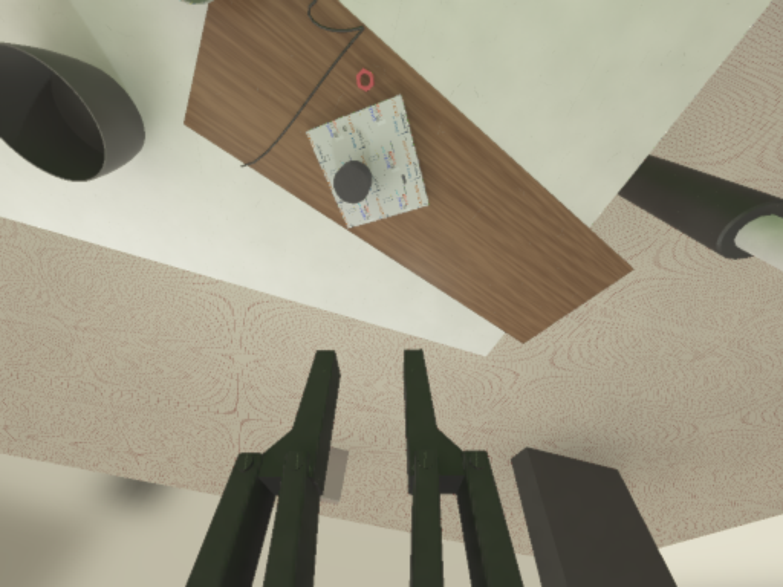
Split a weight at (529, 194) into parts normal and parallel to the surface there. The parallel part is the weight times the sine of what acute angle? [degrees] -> 0
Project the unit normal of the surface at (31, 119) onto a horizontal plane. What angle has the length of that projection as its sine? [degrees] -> 81
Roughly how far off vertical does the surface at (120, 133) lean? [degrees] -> 6
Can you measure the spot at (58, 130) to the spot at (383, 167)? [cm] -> 44.3
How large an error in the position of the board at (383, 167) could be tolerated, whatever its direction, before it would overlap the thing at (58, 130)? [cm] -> 22.1
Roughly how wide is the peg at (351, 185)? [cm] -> 4.9
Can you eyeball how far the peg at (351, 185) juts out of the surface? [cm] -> 3.2
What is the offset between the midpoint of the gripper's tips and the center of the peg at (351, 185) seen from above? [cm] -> 6.8
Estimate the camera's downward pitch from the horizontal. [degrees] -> 53
